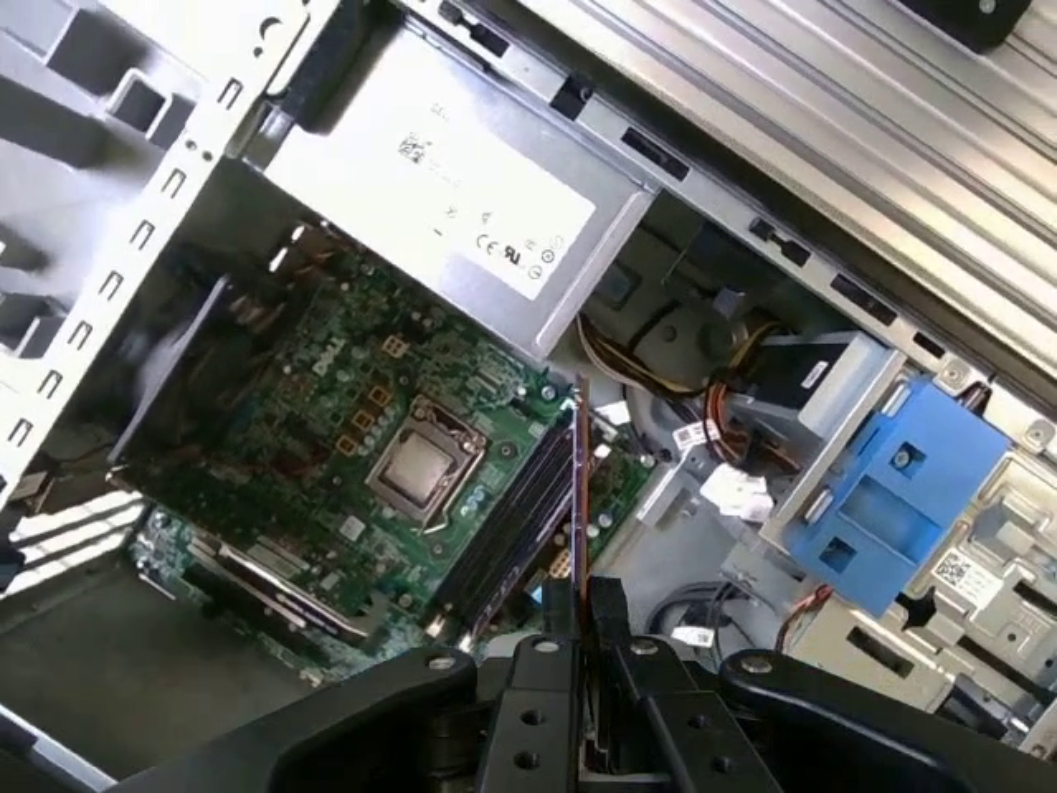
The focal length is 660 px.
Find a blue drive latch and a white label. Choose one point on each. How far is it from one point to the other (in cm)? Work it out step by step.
Blue drive latch: pixel (915, 466), depth ≈ 23.9 cm
White label: pixel (970, 579), depth ≈ 24.8 cm
Gap across the image ≈ 5.1 cm
Depth gap = 24.8 − 23.9 = 0.9 cm
Total distance = √(gap across the image² + depth gap²) = √(5.1² + 0.9²) = 5.2 cm
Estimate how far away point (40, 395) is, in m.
0.242
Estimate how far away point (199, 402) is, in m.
0.303
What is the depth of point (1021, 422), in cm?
23.7
